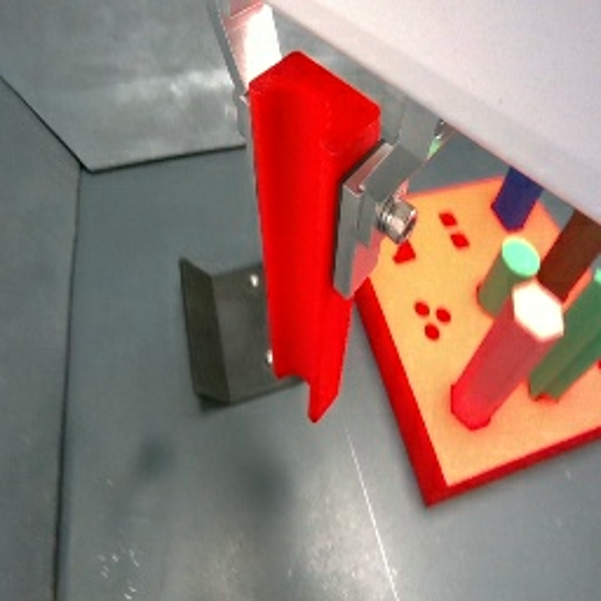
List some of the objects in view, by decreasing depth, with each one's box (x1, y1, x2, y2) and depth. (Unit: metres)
black metal bracket: [181, 258, 298, 404]; 0.387 m
brown peg: [538, 209, 601, 300]; 0.324 m
green peg: [479, 237, 540, 317]; 0.312 m
green peg: [528, 268, 601, 399]; 0.261 m

